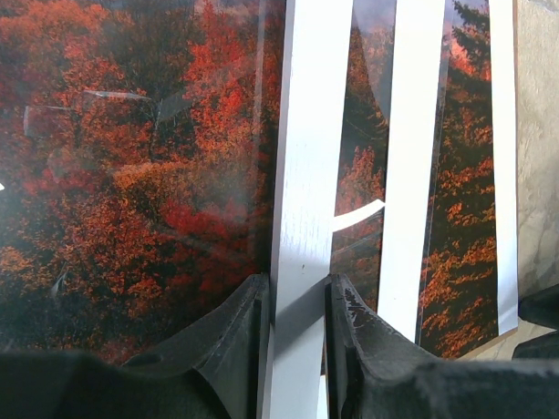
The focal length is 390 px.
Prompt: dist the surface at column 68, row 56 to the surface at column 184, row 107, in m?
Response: 0.034 metres.

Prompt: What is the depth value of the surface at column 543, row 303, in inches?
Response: 8.4 inches.

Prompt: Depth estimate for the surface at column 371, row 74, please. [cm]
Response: 15.6 centimetres.

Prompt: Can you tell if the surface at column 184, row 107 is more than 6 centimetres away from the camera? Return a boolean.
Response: True

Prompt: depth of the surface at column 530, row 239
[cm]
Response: 21.7 centimetres.

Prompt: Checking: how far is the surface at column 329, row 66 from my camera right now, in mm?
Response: 146 millimetres.

